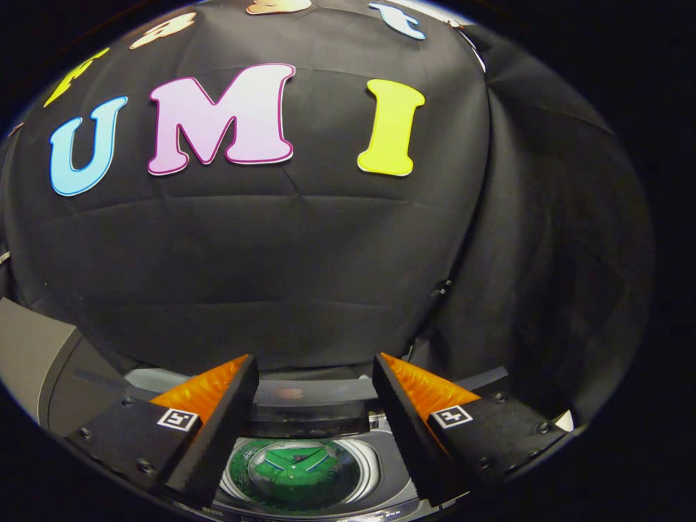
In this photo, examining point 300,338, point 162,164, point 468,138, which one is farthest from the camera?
point 300,338

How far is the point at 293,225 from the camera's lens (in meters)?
0.531

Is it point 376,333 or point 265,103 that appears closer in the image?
point 265,103

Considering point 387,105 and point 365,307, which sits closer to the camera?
point 387,105

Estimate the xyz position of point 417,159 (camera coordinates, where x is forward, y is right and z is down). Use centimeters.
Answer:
(51.9, 18.4, -28.9)

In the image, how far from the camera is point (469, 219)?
2.075 feet

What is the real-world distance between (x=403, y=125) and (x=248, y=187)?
407 millimetres

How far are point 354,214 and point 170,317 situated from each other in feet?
2.120

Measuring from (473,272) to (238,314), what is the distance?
70.9 centimetres

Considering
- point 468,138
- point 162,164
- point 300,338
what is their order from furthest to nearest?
point 300,338 → point 468,138 → point 162,164

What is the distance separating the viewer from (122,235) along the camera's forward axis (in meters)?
0.398

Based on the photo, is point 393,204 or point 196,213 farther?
point 393,204

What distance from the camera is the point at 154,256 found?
45.7cm

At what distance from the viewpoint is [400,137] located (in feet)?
1.571

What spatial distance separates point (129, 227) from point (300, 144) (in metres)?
0.503

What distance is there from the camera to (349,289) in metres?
0.648

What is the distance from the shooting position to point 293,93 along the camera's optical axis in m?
0.368

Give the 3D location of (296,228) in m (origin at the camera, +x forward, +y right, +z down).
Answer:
(0.536, -0.119, -0.088)

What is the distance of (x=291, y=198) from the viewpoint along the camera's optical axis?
1.632 feet

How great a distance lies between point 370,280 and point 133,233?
2.224ft

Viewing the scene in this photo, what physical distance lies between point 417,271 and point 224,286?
1.805 ft

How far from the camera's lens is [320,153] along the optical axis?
0.461 meters

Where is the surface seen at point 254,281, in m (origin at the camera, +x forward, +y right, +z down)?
(0.570, -0.242, 0.061)
